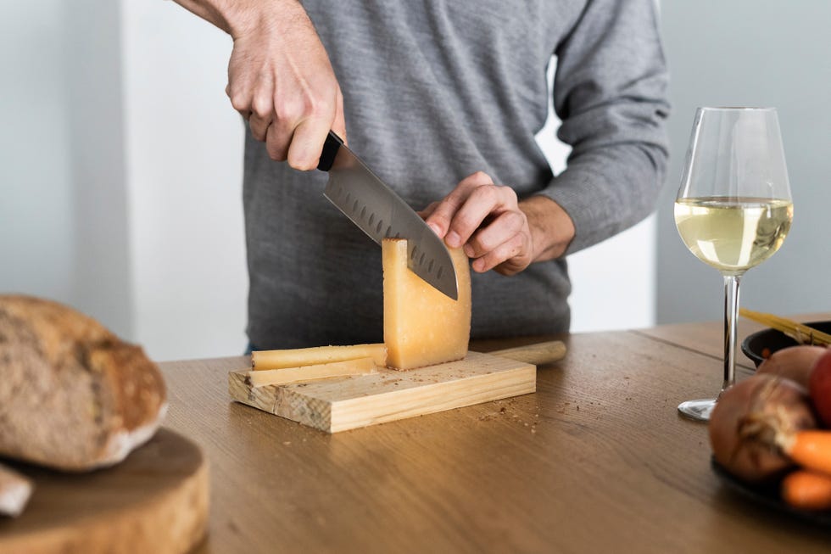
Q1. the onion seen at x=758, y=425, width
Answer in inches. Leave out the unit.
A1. 2.7

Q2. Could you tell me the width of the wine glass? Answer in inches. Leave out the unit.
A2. 3.4

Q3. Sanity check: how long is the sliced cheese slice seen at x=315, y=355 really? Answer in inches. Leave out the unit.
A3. 4.4

